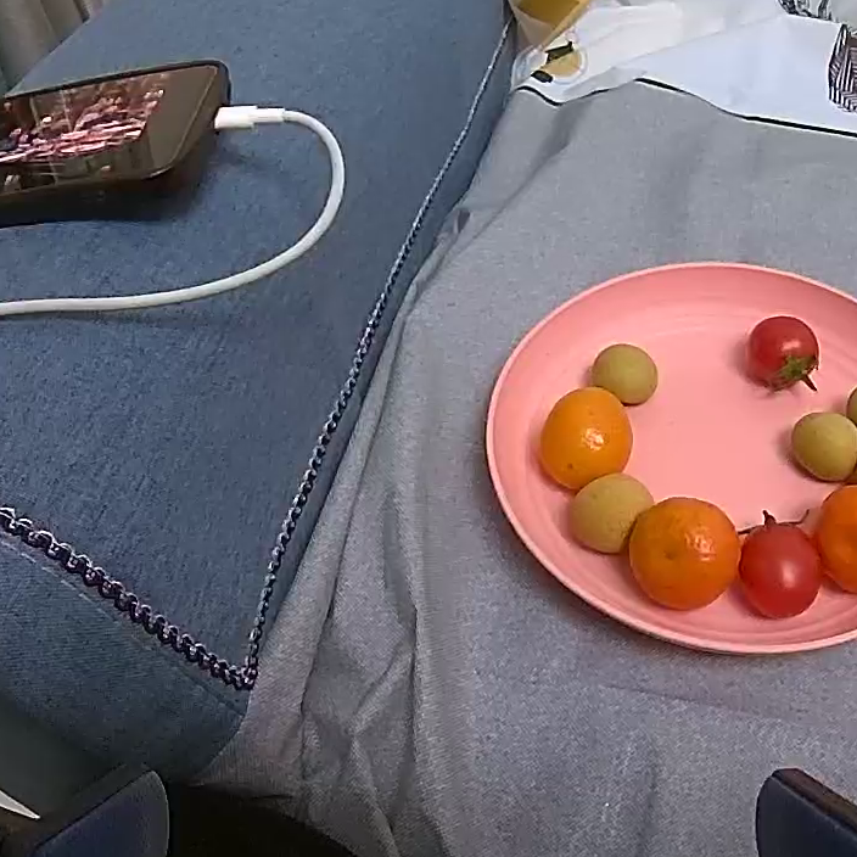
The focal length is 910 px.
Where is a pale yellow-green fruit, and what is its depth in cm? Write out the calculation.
Position in the image: (603, 515)
Edge pixels: (584, 544), (629, 475)
Span in the image = sqrt((629 - 584)^2 + (544 - 475)^2) = 82 px
True span ≈ 2.9 cm
Depth = focal length * true span / span in the image = 910 * 2.9 / 82 = 32.2 cm
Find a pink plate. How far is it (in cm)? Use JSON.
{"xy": [711, 438], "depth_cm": 35.4}
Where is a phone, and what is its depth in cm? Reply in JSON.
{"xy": [76, 146], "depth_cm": 25.4}
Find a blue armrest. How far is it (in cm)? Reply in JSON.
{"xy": [41, 537], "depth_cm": 21.3}
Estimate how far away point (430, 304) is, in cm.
39.3
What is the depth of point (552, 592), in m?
0.322
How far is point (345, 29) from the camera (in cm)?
35.1
